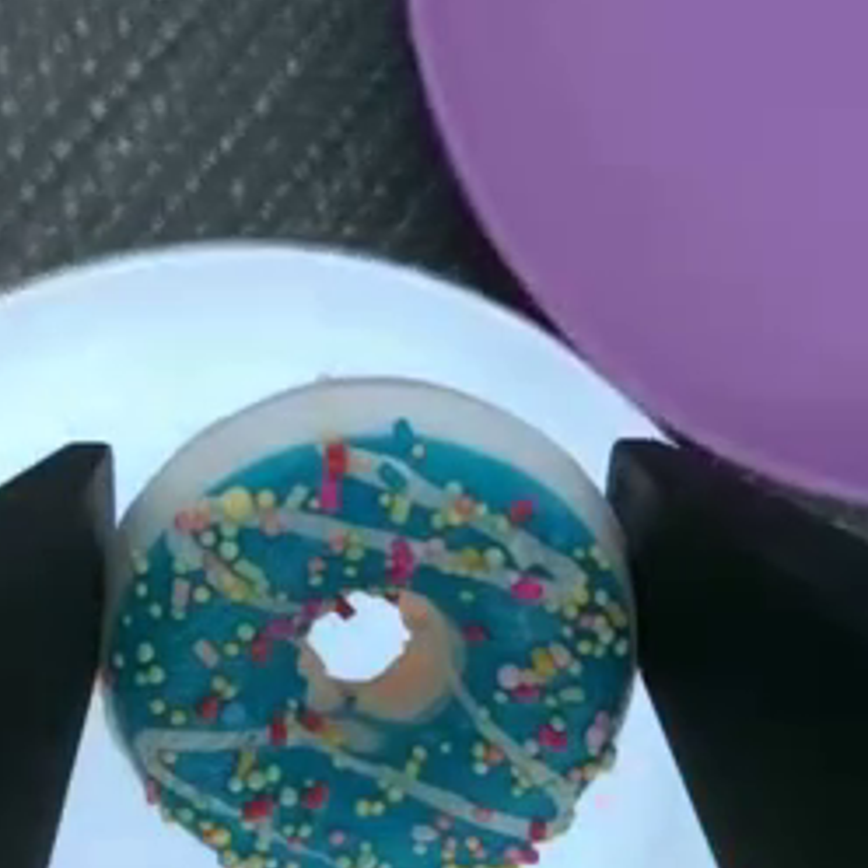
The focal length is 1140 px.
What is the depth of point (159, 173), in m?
0.213
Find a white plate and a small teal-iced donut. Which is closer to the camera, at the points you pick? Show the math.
White plate: pixel (145, 341), depth ~ 19.3 cm
Small teal-iced donut: pixel (386, 785), depth ~ 9.4 cm
Depths: 9.4 < 19.3
Closer to the camera: small teal-iced donut
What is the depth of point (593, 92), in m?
0.224
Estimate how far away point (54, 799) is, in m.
0.088
